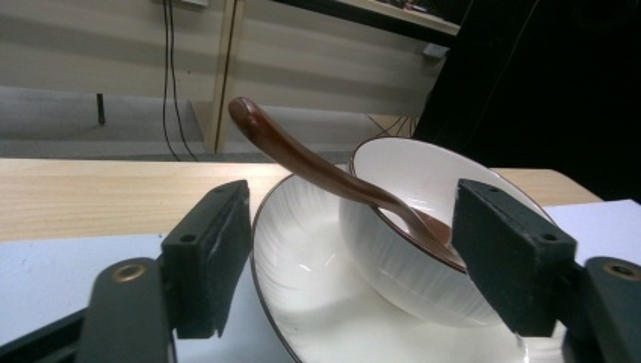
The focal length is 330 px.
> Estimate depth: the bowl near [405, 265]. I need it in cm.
It's about 13.1 cm away.
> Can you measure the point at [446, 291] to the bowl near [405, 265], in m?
I'd say 0.018 m.
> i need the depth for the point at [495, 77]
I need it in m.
Close to 1.273 m.
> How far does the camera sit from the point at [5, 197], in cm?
About 20.1 cm.
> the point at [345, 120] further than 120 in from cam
No.
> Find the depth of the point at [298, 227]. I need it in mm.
The point at [298, 227] sits about 200 mm away.
